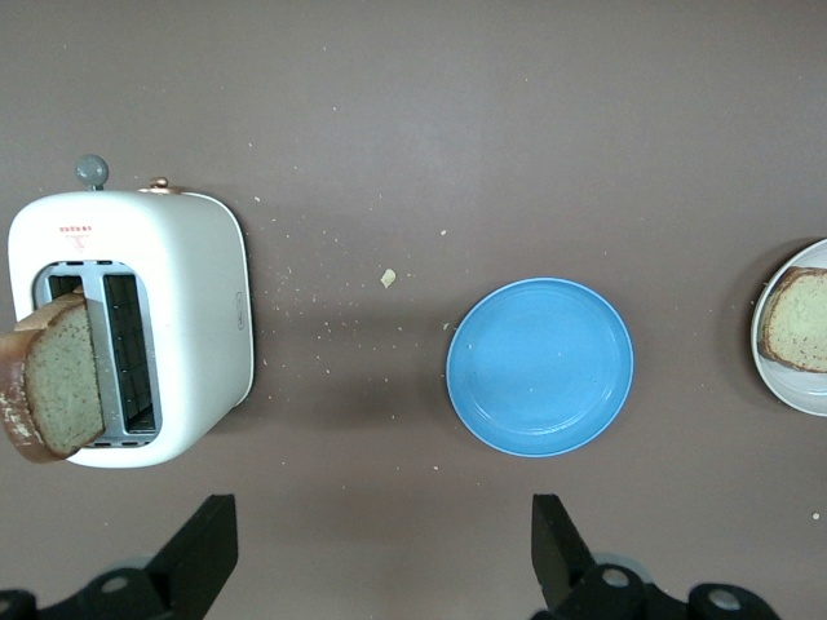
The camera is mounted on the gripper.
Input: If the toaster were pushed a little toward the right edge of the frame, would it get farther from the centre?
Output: no
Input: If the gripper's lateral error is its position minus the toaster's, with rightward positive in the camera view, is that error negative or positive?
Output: positive
